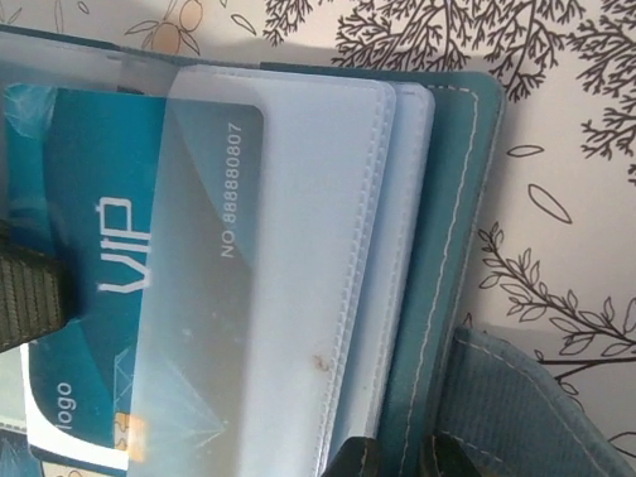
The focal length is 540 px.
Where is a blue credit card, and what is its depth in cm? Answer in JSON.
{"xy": [91, 138], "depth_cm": 11.0}
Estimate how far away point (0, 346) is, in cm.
11.2
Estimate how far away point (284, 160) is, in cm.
9.6
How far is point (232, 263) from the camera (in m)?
0.103
